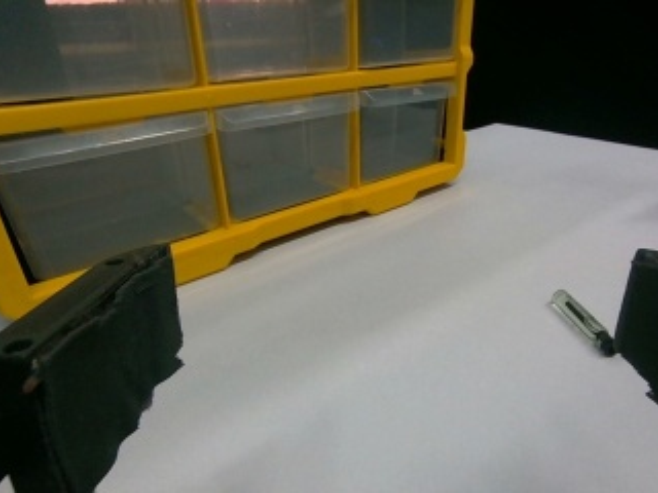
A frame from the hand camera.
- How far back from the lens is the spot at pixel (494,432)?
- approximately 181 millimetres
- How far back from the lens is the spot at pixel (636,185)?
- approximately 435 millimetres
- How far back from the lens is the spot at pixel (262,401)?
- approximately 204 millimetres
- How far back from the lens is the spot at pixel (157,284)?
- approximately 88 millimetres
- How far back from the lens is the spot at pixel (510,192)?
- approximately 436 millimetres
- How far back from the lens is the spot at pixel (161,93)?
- approximately 262 millimetres
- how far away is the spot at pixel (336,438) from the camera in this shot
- approximately 184 millimetres
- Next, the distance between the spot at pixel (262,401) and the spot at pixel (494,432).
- approximately 102 millimetres
